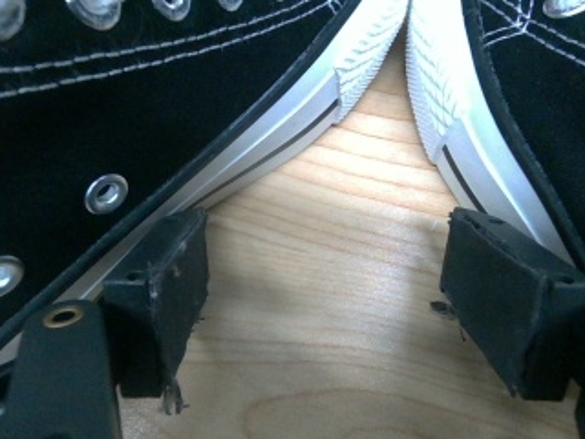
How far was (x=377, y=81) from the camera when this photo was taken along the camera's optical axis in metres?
0.144

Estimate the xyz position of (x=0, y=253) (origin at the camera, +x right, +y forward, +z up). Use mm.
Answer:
(-58, 78, -7)

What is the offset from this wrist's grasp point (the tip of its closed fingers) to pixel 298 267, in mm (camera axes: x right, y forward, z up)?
(-5, 16, -9)

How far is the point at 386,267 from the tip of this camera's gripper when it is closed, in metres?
0.027

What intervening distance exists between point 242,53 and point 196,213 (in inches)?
1.64

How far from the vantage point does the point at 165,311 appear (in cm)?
7.0

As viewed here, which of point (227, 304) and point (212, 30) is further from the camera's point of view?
point (227, 304)

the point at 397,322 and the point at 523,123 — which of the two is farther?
the point at 397,322

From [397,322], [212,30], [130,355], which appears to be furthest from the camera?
[397,322]

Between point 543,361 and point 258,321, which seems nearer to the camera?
point 543,361

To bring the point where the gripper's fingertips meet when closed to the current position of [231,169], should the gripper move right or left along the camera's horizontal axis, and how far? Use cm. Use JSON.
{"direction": "left", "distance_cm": 2.5}

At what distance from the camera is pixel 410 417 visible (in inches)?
4.80

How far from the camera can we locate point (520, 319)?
0.233 ft

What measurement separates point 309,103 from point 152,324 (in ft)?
0.247

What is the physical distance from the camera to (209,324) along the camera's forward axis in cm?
13.2

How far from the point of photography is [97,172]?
0.283ft

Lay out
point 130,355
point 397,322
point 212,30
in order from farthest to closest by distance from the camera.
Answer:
point 397,322, point 212,30, point 130,355

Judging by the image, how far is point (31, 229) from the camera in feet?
0.265

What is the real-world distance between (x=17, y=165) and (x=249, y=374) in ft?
0.296

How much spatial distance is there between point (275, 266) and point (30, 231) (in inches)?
2.74

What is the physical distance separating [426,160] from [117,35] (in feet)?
0.312

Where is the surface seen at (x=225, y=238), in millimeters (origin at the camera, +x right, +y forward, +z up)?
(-22, 132, -6)

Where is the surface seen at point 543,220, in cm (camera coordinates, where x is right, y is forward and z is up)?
(5.8, 9.3, 0.0)

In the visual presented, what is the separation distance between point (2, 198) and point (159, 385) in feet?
0.150

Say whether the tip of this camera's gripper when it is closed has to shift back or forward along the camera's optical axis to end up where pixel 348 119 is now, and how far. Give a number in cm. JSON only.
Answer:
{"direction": "forward", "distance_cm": 2.4}

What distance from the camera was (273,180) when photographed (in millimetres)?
130

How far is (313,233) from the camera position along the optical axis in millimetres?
128
